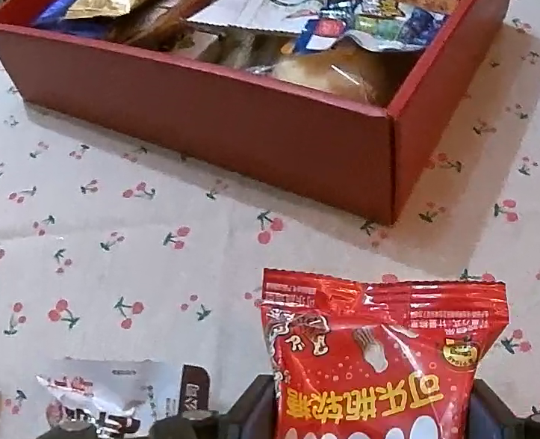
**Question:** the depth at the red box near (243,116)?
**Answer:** Roughly 24.0 cm

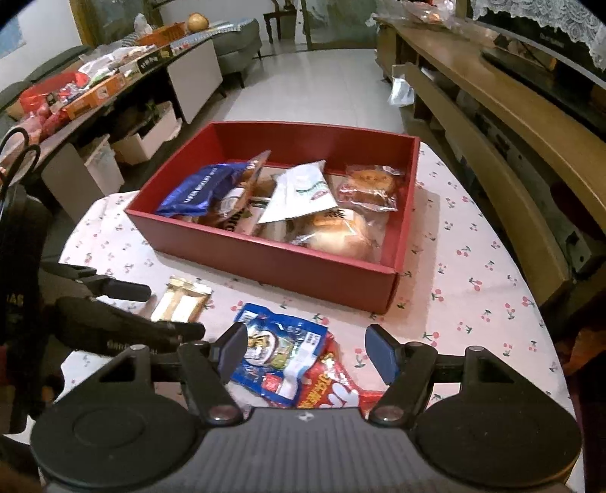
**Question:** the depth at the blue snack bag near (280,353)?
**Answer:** Roughly 20.7 cm

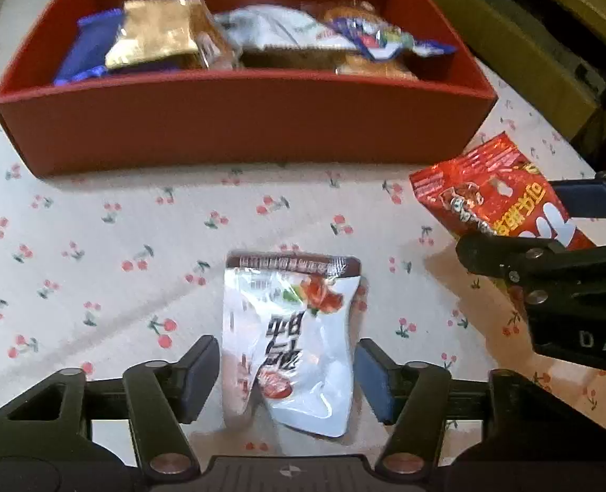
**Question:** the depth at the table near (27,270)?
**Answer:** Roughly 17.8 cm

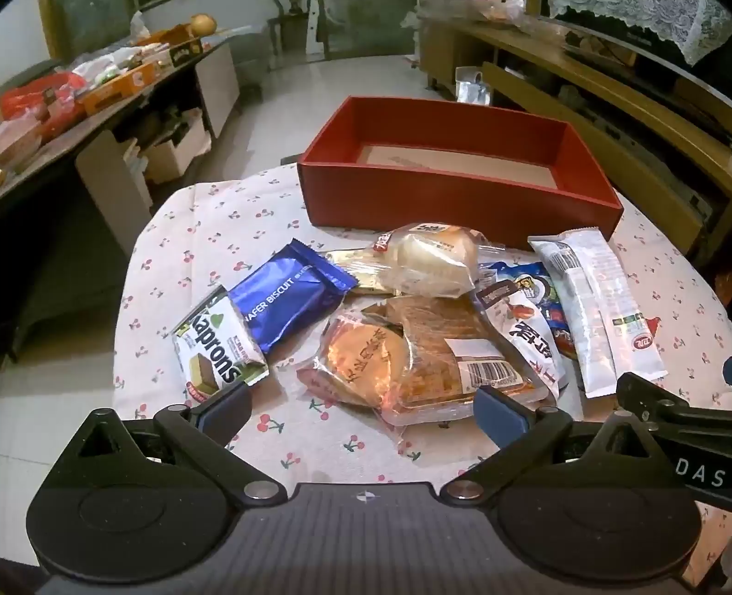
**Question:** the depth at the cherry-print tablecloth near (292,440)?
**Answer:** Roughly 19.5 cm

